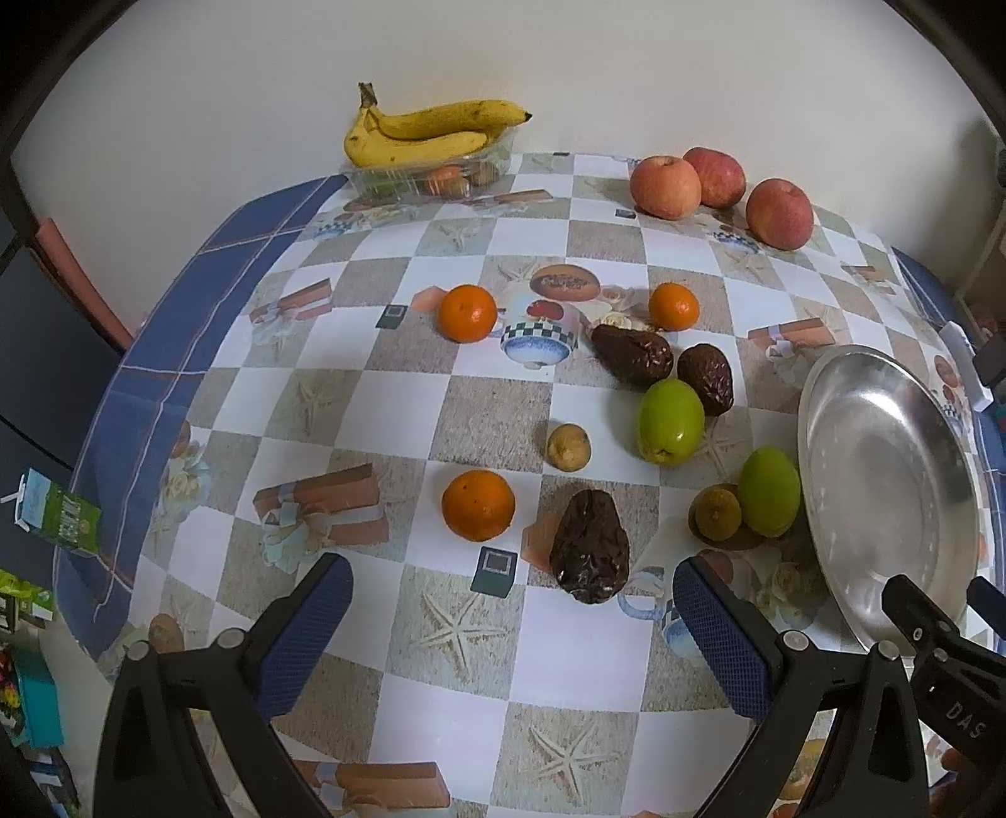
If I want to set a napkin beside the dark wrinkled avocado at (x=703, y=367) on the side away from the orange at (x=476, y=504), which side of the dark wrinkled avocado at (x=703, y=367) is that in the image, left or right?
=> right
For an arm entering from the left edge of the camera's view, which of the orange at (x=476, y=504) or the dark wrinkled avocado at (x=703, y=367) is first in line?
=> the orange
